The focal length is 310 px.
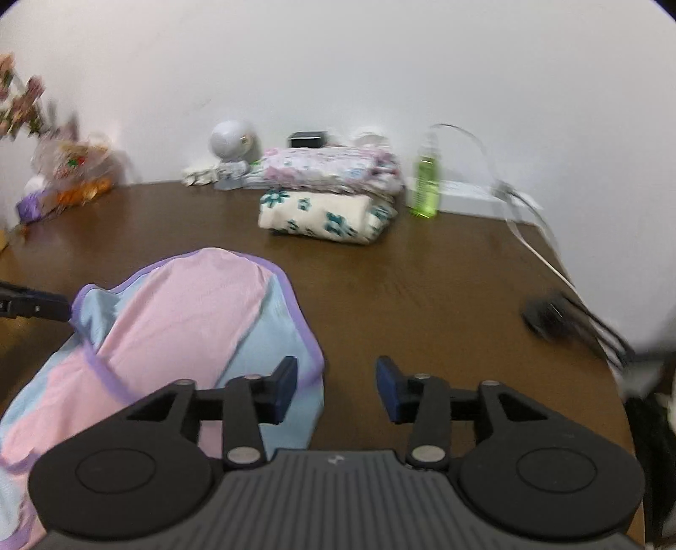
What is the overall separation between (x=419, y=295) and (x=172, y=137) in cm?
65.5

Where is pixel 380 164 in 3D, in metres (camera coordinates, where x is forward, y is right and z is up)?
(0.325, 0.045, 0.136)

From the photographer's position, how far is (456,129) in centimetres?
45.1

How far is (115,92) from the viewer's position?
21.22 inches

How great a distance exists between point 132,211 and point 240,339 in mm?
465

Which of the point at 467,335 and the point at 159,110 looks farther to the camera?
the point at 159,110

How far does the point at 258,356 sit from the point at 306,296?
0.082 m

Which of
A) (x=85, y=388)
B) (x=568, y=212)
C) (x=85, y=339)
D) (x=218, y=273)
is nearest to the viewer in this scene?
(x=85, y=388)

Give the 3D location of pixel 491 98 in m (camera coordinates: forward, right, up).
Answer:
(0.400, 0.245, 0.308)

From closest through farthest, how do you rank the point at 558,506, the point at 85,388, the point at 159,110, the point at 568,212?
the point at 558,506
the point at 85,388
the point at 568,212
the point at 159,110

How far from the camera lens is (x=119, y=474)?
0.042 m

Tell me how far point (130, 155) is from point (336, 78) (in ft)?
1.896

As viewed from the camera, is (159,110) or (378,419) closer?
(378,419)

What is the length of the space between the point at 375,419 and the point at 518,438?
0.149m

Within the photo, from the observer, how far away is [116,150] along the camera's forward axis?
0.646 meters

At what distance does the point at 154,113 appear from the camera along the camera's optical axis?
1.847 ft

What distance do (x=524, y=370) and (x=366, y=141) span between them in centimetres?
38.6

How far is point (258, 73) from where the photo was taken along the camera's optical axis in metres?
0.474

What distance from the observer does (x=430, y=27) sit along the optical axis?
35.6cm

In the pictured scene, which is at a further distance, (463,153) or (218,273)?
(463,153)

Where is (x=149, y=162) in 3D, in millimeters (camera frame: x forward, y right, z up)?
(648, -478, 320)

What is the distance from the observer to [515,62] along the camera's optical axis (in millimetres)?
348

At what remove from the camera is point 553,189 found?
44.8 cm
